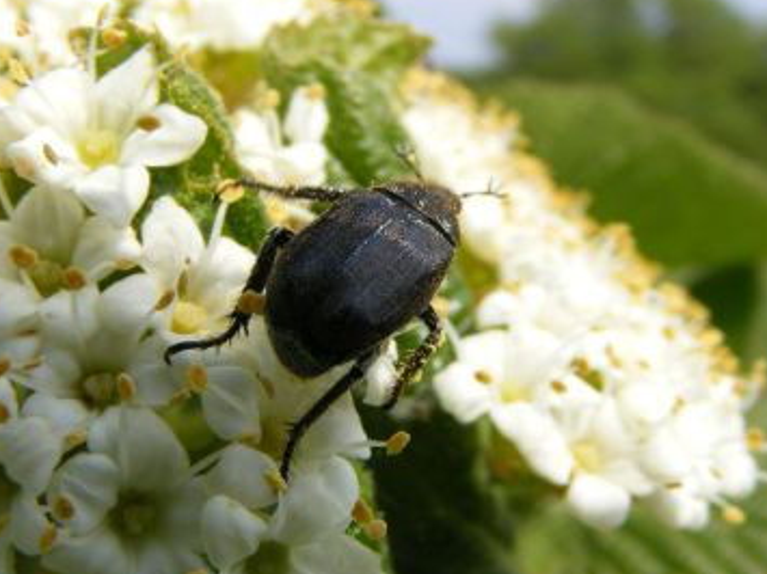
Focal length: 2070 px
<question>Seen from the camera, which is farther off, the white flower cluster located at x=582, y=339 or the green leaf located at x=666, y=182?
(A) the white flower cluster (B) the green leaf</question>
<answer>(B) the green leaf</answer>
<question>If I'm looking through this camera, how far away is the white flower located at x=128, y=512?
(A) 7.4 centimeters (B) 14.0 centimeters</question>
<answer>(A) 7.4 centimeters</answer>
